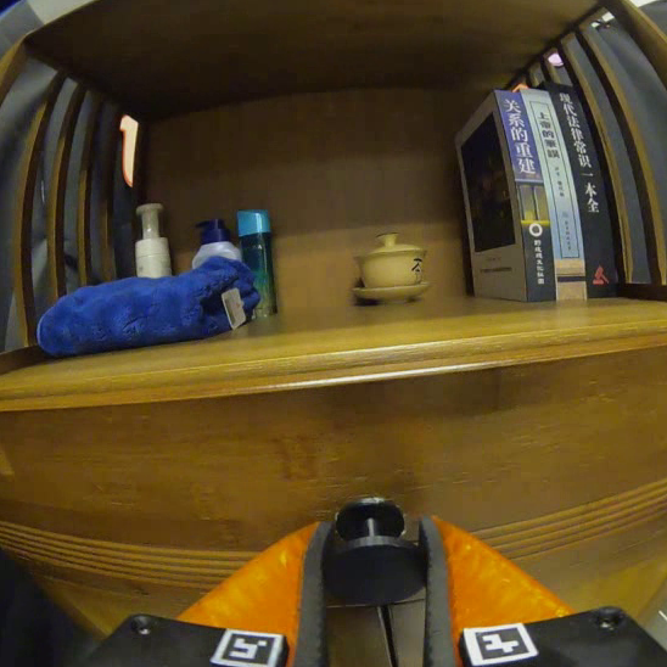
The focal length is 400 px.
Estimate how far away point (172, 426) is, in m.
0.151
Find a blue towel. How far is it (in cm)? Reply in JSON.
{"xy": [124, 314], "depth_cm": 25.4}
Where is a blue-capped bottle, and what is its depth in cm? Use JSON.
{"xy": [253, 229], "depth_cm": 42.9}
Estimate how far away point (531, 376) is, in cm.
16.1
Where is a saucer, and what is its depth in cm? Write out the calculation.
Pixel: (394, 292)
Endpoints: (356, 295), (424, 291)
Span in the image = √((424 - 356)² + (295 - 291)²) = 68 px
Actual span ≈ 7.7 cm
Depth = focal length · actual span / span in the image = 400 · 7.7 / 68 = 45.3 cm
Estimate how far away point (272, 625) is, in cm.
7.4
